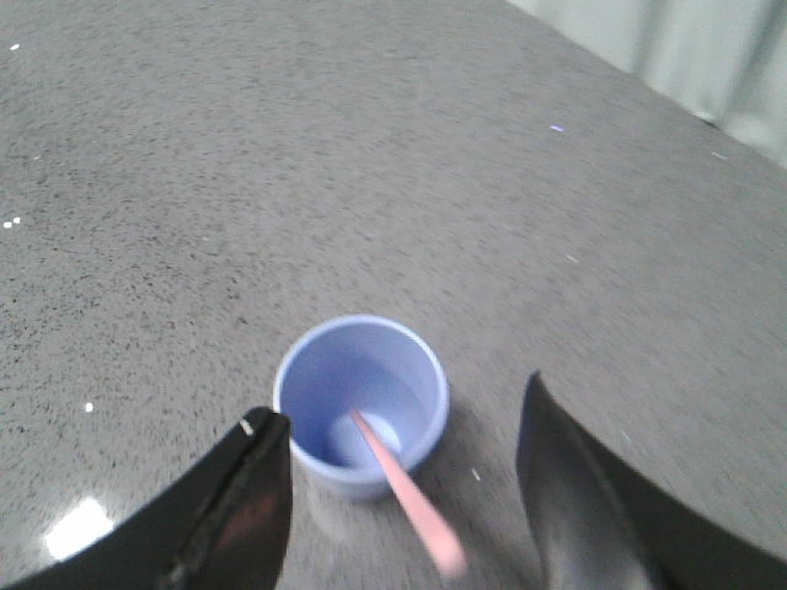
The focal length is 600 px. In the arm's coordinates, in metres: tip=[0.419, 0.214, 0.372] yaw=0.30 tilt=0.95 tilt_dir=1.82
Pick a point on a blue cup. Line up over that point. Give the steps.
Blue cup: at (367, 363)
Going straight down, the gripper lands: below the image
Gap right in the image ≈ -0.007 m
Gap up in the image ≈ 0.105 m
Image right, in the arm's axes = (cos(yaw), sin(yaw)) = (cos(0.30), sin(0.30)) = (0.955, 0.296)
Image up, in the arm's axes = (-sin(yaw), cos(yaw)) = (-0.296, 0.955)
Move = gap right × image right + gap up × image up = -0.007 × (0.955, 0.296) + 0.105 × (-0.296, 0.955) = (-0.038, 0.098) m
Target = tip + move = (0.419, 0.214) + (-0.038, 0.098) = (0.381, 0.312) m
Length of the move = √((-0.038)² + 0.098²) = 0.105 m
Lined up already (within 0.02 m)? 0.105 ≥ 0.02, so no
